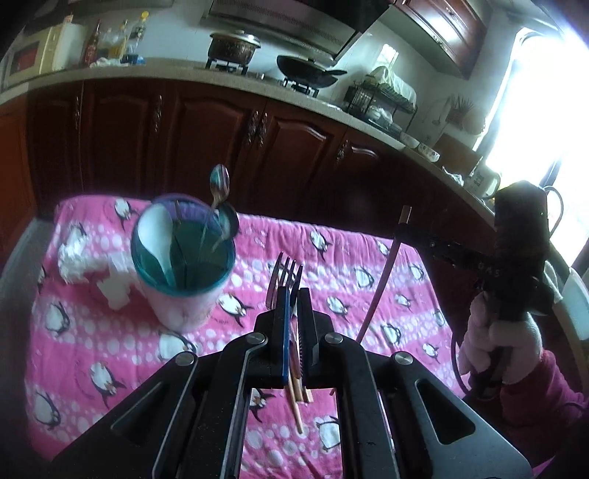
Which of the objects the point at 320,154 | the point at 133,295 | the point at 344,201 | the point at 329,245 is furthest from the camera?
the point at 344,201

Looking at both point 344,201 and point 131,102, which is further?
point 344,201

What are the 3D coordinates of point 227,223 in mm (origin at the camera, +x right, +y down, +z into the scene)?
(-74, -21, 254)

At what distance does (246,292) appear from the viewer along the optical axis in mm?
358

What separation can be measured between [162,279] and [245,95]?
2.598 feet

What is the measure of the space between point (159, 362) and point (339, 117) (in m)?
1.039

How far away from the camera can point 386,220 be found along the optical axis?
1.205 meters

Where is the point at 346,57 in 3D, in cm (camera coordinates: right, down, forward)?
(36.7, -122.0, 111.2)

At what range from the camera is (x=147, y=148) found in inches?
29.31

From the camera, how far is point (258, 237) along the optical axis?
1.351 ft

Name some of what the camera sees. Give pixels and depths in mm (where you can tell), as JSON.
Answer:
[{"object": "cup", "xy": [183, 258], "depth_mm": 266}, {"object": "fork", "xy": [283, 274]}, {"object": "pink penguin cloth", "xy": [368, 258], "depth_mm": 510}]

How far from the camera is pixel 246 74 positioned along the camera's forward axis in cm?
89.1

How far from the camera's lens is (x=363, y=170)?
114.4 centimetres

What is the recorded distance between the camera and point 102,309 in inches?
8.77

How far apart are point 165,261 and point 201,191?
2.656ft

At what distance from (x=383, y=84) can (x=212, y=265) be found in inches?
59.37

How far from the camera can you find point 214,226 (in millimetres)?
269

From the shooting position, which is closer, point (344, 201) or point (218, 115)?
point (218, 115)
